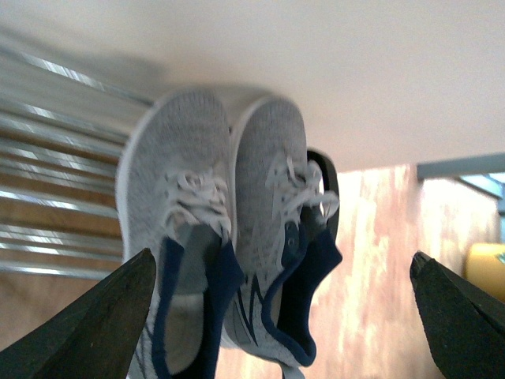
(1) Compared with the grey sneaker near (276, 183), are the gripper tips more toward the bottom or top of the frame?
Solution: Bottom
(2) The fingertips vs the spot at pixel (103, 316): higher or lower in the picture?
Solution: Higher
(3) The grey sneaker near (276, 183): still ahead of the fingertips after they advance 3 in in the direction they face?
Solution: Yes
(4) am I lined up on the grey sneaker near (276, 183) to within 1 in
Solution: No
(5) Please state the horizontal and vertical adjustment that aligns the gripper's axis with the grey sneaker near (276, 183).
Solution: 0.5 in to the right; 2.5 in down
